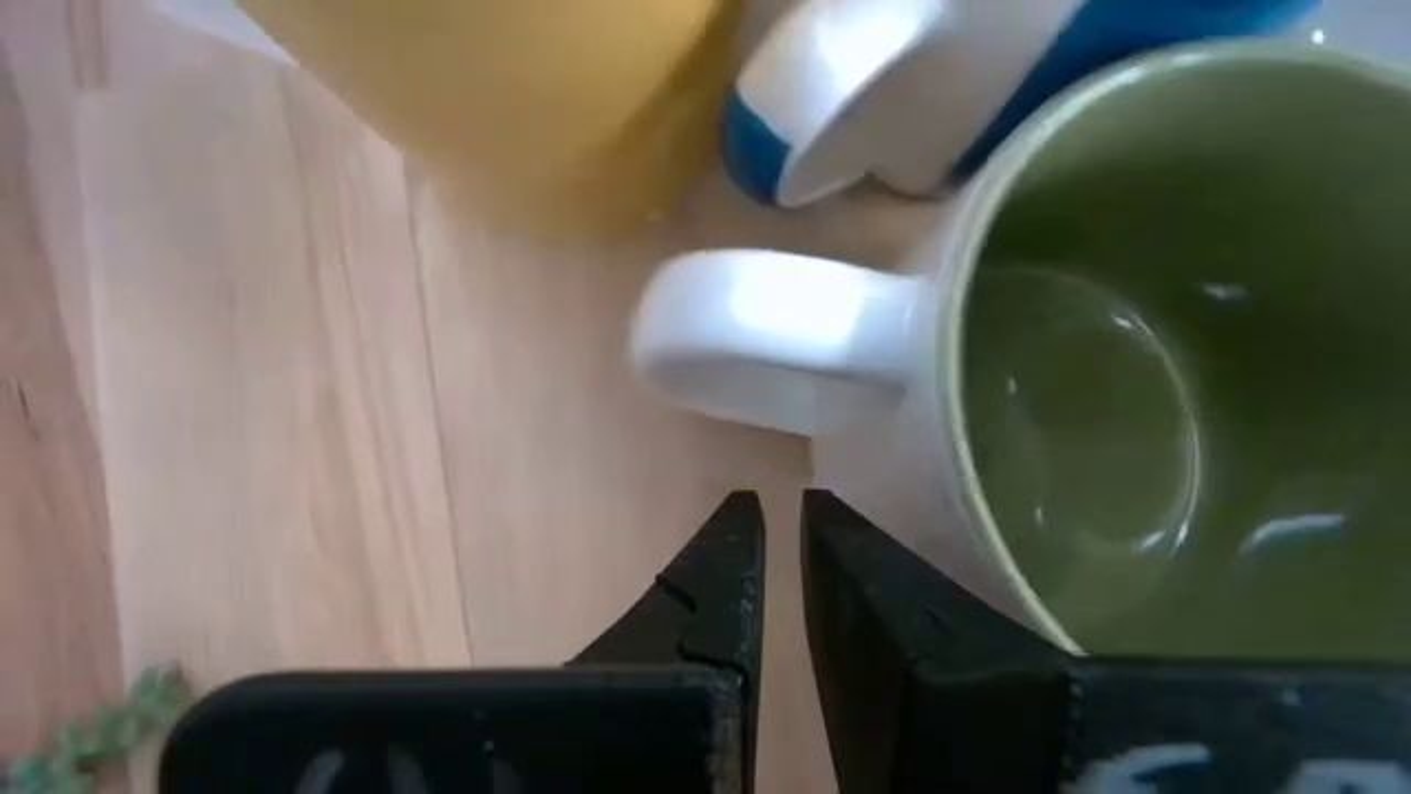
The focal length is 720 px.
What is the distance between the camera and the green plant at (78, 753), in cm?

Approximately 19.3 cm.

